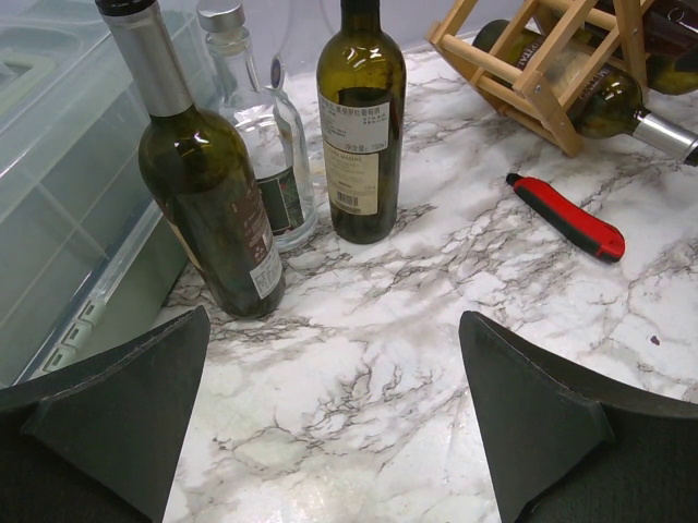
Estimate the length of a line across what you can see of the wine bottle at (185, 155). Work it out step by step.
Physical size ≈ 6.9 cm
Edges: (141, 170), (240, 137)
Size in the image = √((240 - 141)² + (170 - 137)²) = 104 px
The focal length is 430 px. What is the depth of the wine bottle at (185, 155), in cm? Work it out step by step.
Depth = focal length · physical size / size in the image = 430 · 6.9 / 104 = 28.5 cm
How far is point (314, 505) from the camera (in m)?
0.33
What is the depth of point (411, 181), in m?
0.54
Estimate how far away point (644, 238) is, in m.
0.47
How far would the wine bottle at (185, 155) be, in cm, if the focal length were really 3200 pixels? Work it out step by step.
Depth = focal length · physical size / size in the image = 3200 · 6.9 / 104 = 212.3 cm
